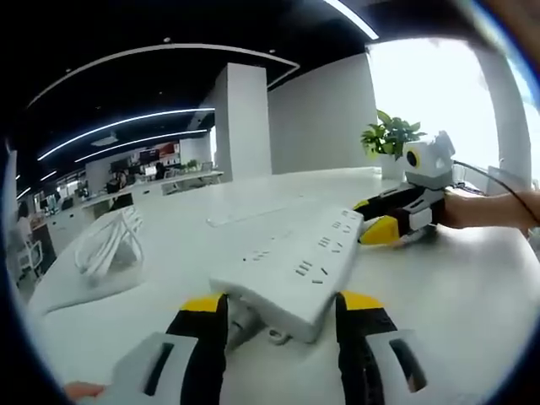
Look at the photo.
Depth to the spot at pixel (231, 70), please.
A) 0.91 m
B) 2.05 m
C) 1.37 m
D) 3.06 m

B

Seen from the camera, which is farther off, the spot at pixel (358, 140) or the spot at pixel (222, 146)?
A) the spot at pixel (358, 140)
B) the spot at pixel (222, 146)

B

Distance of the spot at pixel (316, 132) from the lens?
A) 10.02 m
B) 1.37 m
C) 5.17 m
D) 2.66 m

D

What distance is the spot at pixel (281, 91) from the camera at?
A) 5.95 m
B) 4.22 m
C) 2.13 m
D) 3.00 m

D

